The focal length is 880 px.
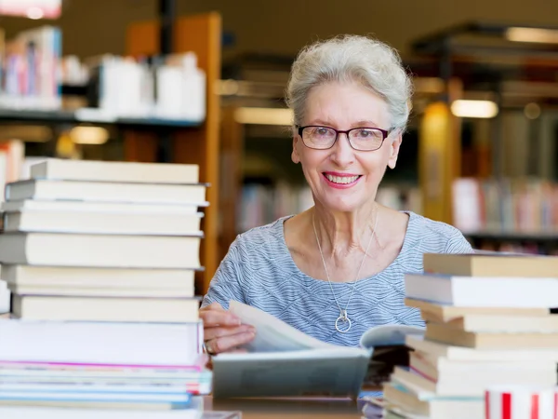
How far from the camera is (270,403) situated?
138cm

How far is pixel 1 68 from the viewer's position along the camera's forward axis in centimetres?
422

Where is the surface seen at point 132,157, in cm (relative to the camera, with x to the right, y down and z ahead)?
(-80, -28, 482)

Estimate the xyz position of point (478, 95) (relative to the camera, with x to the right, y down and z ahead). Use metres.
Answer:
(1.78, -1.02, 7.87)

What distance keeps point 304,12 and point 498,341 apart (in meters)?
8.55

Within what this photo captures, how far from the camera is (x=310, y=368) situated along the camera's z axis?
1.23 meters

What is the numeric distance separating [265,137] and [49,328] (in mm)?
10759

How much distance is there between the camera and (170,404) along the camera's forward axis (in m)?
1.11

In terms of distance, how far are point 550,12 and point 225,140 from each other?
175 inches

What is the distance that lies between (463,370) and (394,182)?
33.7 ft

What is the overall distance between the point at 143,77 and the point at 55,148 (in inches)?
65.3

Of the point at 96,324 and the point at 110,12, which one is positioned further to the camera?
the point at 110,12

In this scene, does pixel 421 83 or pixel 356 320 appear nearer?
pixel 356 320

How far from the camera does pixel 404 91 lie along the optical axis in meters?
1.92

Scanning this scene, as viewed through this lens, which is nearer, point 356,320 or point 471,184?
point 356,320

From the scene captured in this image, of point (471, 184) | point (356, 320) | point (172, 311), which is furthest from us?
point (471, 184)

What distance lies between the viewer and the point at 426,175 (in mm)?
6301

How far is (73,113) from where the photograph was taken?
425cm

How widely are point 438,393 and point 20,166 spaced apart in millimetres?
3586

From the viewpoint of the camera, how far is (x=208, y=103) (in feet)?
14.9

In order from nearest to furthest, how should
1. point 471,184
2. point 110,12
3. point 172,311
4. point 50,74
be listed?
point 172,311, point 50,74, point 471,184, point 110,12

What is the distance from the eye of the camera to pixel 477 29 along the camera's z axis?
207 inches

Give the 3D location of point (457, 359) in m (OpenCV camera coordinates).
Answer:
(0.22, 0.18, 1.08)
